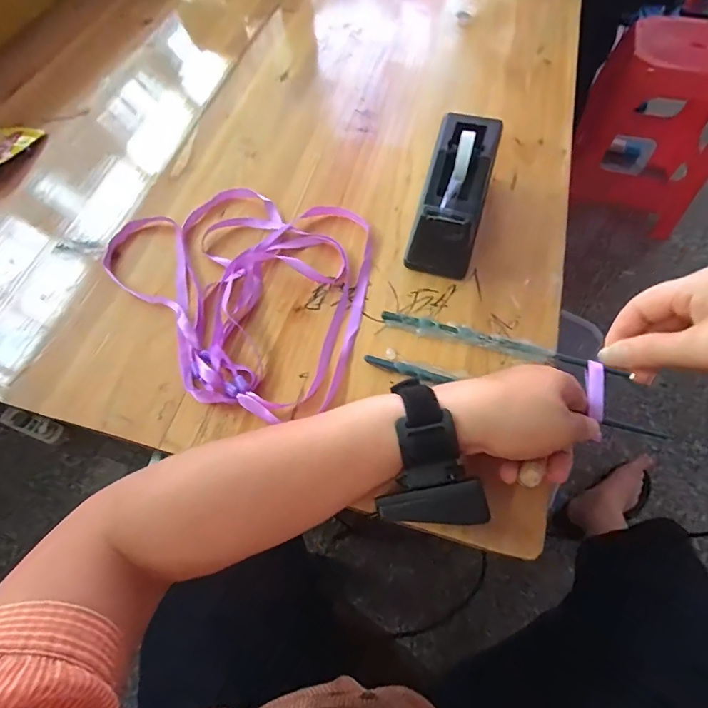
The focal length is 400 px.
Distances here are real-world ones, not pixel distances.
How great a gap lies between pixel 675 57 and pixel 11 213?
147.7 cm

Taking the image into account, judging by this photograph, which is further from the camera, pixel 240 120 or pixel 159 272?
pixel 240 120

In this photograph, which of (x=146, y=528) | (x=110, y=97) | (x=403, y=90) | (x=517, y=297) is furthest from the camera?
(x=110, y=97)

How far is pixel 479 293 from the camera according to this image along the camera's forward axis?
0.372 m

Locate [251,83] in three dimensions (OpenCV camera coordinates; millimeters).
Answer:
(-141, -372, 547)

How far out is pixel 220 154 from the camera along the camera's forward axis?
0.496 m

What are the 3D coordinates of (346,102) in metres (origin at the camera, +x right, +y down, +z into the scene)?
(-0.010, -0.327, 0.516)

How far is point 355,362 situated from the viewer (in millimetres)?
342

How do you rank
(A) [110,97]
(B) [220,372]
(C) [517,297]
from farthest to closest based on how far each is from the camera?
(A) [110,97], (C) [517,297], (B) [220,372]

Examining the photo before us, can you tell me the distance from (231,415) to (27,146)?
0.459 metres

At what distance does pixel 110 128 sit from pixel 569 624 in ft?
3.083

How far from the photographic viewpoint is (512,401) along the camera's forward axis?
0.247m

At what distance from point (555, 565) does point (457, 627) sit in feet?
0.849

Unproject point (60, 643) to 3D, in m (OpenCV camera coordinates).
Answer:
(-0.144, 0.142, 0.195)

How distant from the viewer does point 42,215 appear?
0.497 meters

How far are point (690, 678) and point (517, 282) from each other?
491 mm

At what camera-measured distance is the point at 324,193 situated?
44.3 cm

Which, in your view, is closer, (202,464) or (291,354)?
(202,464)

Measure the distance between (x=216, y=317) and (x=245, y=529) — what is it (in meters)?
0.188

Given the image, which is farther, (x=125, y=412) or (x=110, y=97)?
(x=110, y=97)

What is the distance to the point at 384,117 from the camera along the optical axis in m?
0.500

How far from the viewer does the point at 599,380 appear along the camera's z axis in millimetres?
322

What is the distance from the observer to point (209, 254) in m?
0.411
